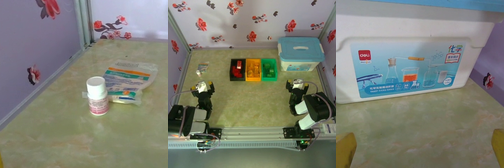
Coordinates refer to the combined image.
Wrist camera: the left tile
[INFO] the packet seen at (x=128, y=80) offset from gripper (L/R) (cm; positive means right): +4.8
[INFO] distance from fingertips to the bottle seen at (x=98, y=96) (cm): 17.2
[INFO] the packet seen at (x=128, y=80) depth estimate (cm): 34.2
